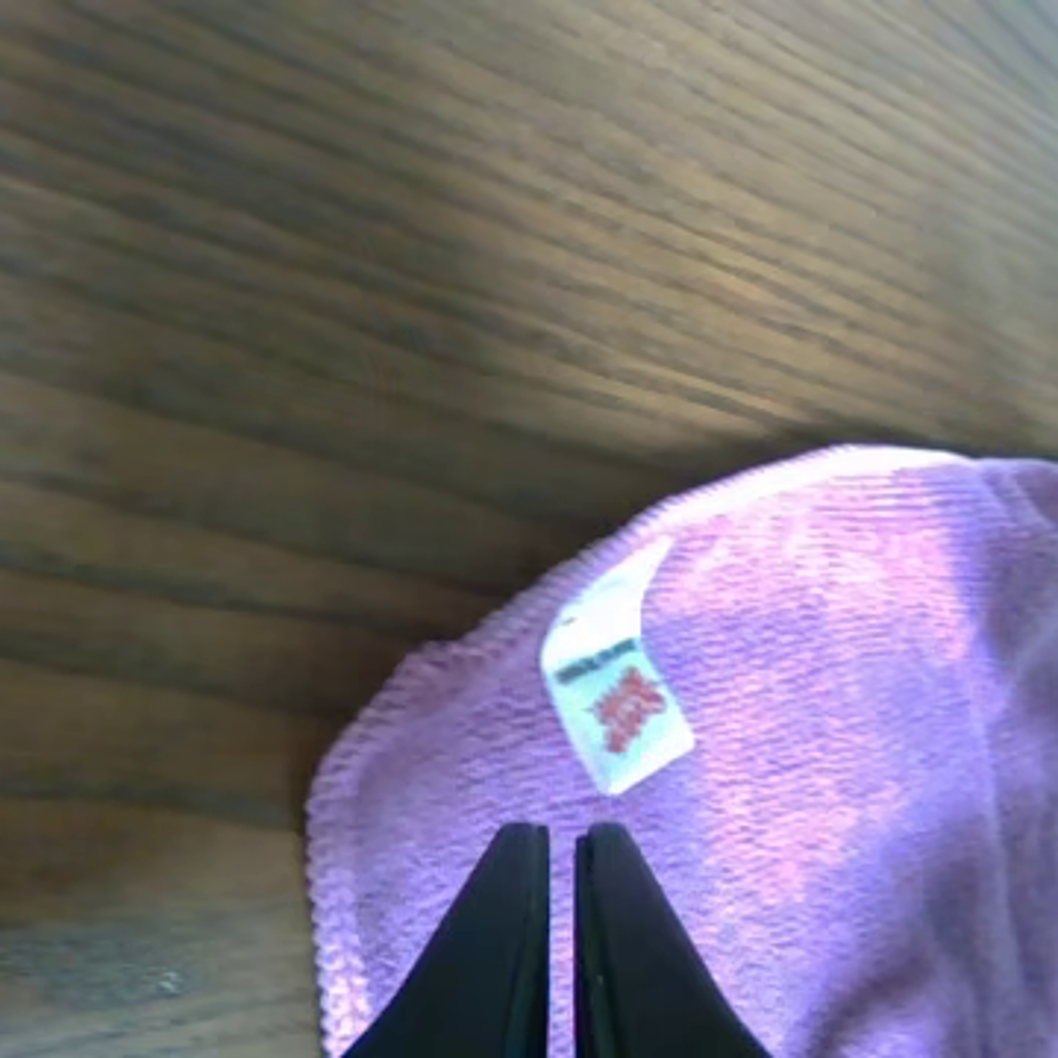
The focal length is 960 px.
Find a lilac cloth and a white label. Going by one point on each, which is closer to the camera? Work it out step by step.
Lilac cloth: at (988, 827), depth ~ 19.2 cm
White label: at (621, 718), depth ~ 14.3 cm
Comparison: 14.3 < 19.2
Closer: white label
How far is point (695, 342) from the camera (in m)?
0.169
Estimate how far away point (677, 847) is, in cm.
14.9
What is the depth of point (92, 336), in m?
0.115
